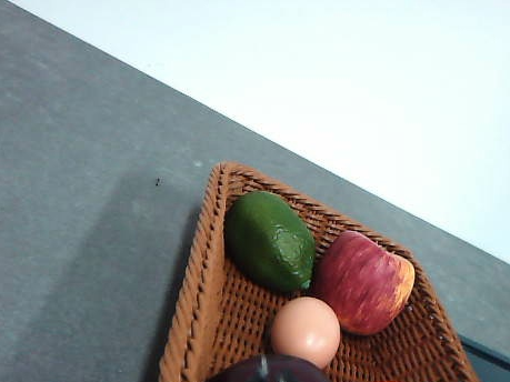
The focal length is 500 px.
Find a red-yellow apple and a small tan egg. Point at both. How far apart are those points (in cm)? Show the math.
Red-yellow apple: pixel (361, 282), depth ≈ 35.1 cm
Small tan egg: pixel (306, 330), depth ≈ 29.8 cm
Gap across the image ≈ 4.9 cm
Depth gap = 35.1 − 29.8 = 5.3 cm
Total distance = √(gap across the image² + depth gap²) = √(4.9² + 5.3²) = 7.2 cm
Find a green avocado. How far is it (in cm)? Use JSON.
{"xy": [270, 239], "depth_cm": 35.4}
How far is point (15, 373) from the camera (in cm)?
23.7
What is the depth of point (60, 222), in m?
0.340
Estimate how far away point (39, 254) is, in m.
0.306
